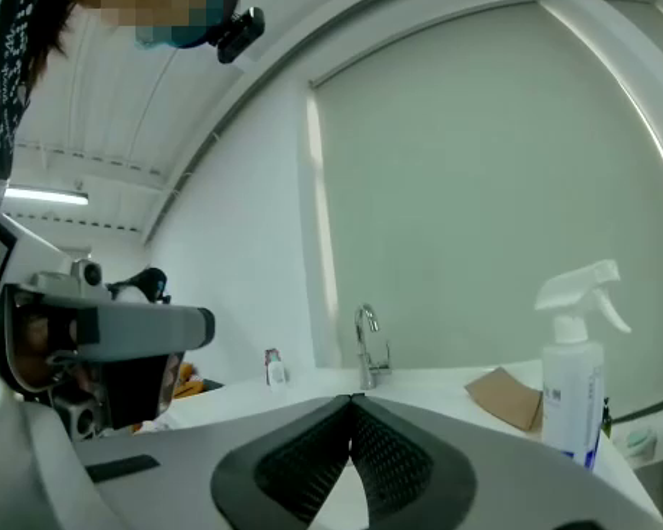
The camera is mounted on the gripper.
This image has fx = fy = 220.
The camera depth at the point at x=519, y=396 is 0.286 m.
The camera sees the point at x=343, y=176 at a depth of 1.033 m.
Comparing the point at x=467, y=369 with the point at x=251, y=189, the object at greater depth is the point at x=251, y=189.
The picture puts the point at x=408, y=216 at a depth of 0.805 m.
From the viewpoint of this photo, the point at x=176, y=297 is 1.870 m away.
The camera depth at the point at x=402, y=303 is 0.769 m.
In the real scene, the point at x=408, y=216 and the point at x=343, y=176 are separated by 0.415 m, point to point.
Measured in 3D, the distance from the point at x=176, y=297 to the point at x=402, y=303 is 2.103 m.
